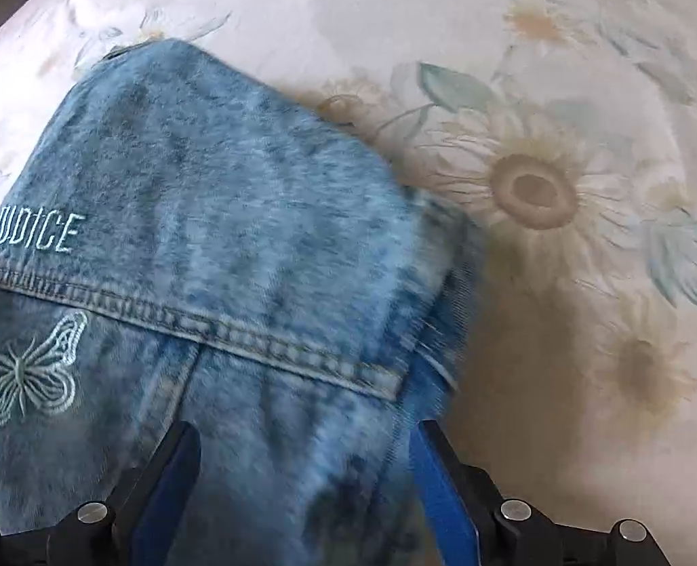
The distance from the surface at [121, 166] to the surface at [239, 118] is 6 cm.
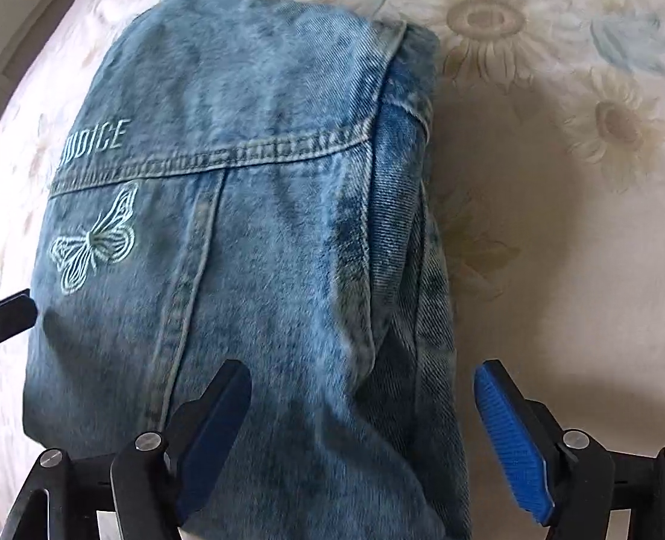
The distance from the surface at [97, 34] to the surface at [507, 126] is 72 cm.
